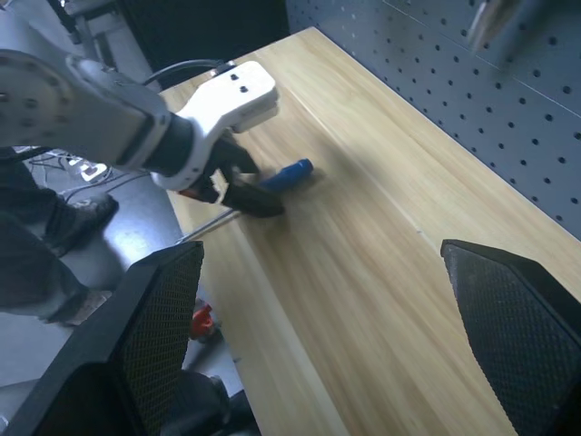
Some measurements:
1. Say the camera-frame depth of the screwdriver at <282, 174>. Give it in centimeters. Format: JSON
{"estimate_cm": 35.8}
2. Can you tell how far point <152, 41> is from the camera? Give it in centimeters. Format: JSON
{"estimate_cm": 69.6}
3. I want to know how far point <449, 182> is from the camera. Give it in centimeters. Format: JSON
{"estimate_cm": 34.3}
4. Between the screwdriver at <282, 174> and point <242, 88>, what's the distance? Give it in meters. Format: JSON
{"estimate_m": 0.106}
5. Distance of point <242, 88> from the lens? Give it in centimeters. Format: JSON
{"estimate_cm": 27.2}
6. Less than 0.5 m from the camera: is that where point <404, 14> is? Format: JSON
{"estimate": true}
